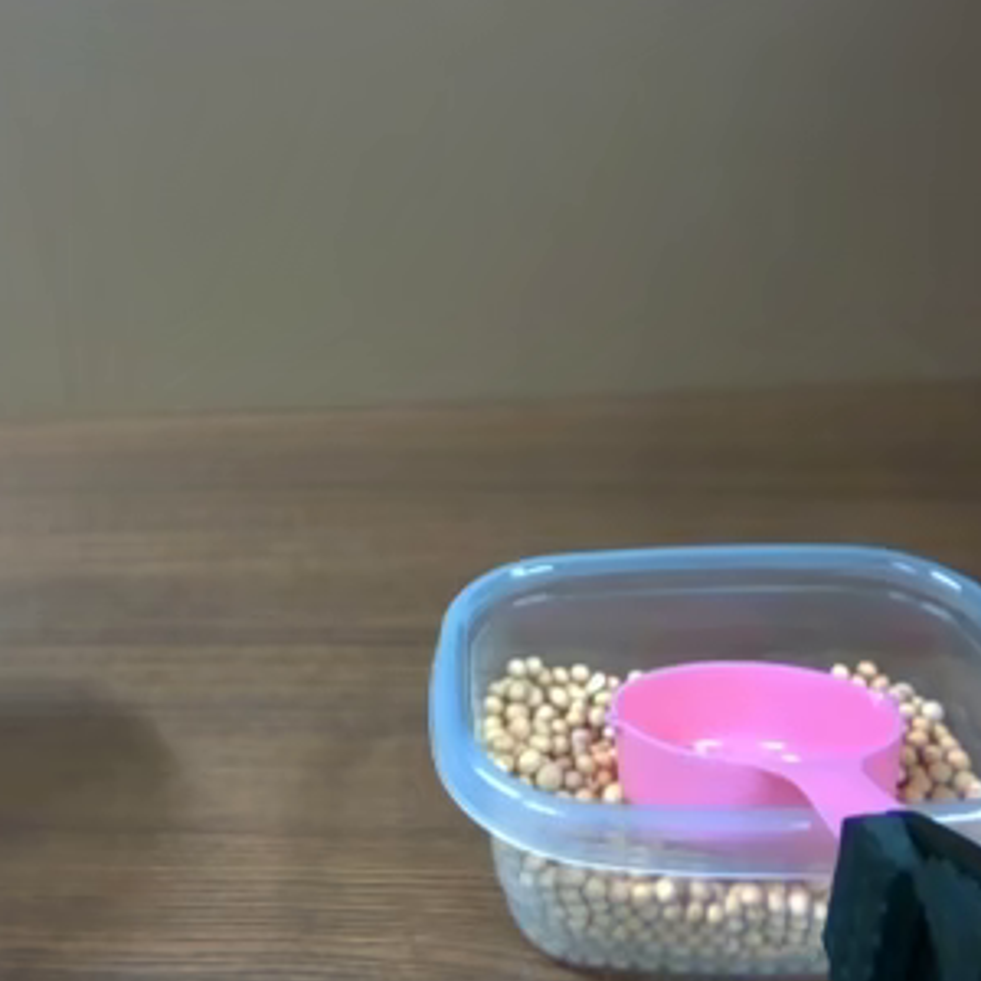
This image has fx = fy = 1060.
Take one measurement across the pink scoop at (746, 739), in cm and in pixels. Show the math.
Real size ≈ 7.2 cm
Opposite edges: (613, 718), (897, 763)
Size in pixels = √((897 - 613)² + (763 - 718)²) = 288 px
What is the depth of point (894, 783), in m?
0.265
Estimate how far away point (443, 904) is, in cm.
30.9
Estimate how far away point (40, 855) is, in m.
0.338
